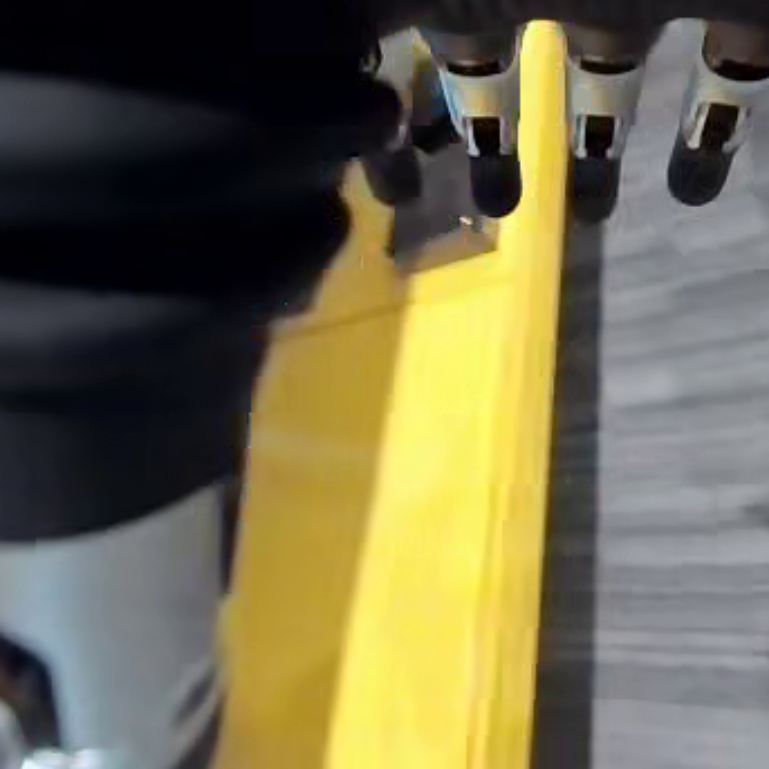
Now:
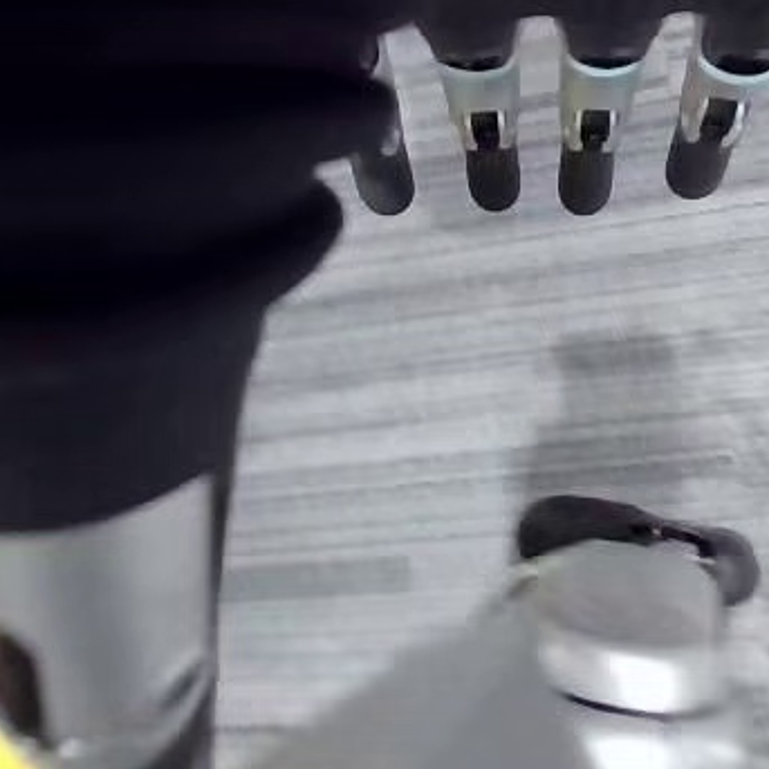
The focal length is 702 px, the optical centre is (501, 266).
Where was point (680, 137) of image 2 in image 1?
on the gripper
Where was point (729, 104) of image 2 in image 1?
on the gripper
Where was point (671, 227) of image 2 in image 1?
out of view
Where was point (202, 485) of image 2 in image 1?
on the gripper
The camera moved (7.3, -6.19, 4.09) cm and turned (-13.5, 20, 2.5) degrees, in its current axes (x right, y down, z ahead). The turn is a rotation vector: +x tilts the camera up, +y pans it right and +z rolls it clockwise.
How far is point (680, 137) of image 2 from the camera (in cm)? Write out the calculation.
In image 1: it moves with the camera, so can't triangulate
Estimated depth ≈ 15.9 cm
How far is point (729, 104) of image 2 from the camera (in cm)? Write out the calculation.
In image 1: it moves with the camera, so can't triangulate
Estimated depth ≈ 14.1 cm
